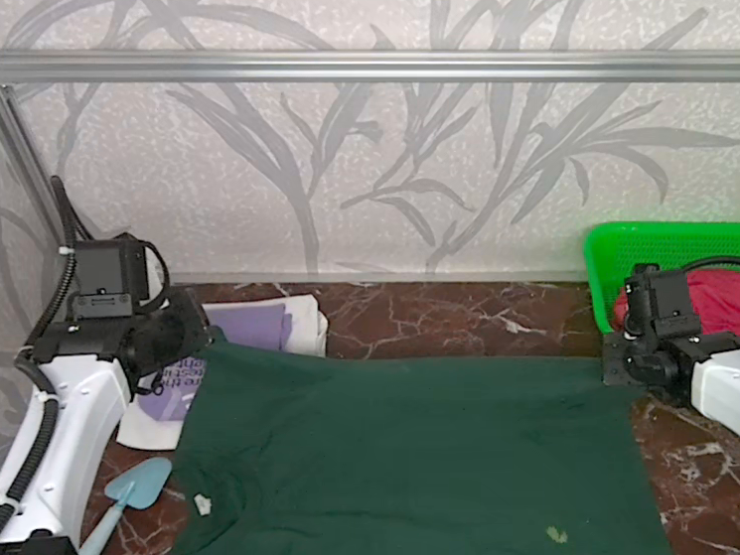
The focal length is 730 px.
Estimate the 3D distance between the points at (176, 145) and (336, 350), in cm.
38.8
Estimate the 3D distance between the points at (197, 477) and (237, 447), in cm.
6.6
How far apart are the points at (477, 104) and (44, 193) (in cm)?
65.9
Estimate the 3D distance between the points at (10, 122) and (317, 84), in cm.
42.9
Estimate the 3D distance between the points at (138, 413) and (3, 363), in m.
0.217
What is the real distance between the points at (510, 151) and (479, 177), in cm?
6.6
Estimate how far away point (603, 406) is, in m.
1.050
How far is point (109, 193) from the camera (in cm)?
114.5
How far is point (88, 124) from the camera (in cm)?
105.7
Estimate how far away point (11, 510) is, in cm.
47.1
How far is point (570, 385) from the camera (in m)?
1.034
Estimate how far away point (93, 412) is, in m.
0.560
